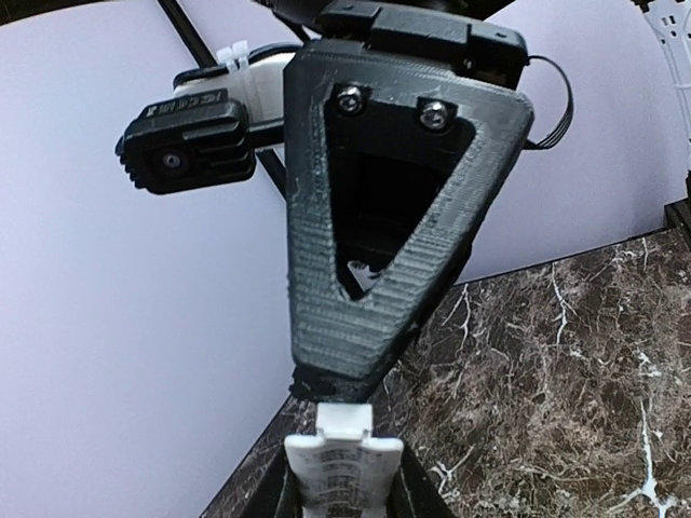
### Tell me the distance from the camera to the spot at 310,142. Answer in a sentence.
Its depth is about 83 millimetres.

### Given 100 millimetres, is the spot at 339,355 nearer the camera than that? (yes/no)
yes

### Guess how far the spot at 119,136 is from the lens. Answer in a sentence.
It's about 584 millimetres away.

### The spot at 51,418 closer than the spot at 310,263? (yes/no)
no

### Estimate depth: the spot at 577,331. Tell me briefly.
Approximately 411 millimetres.

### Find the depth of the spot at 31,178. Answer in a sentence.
I'd say 451 millimetres.

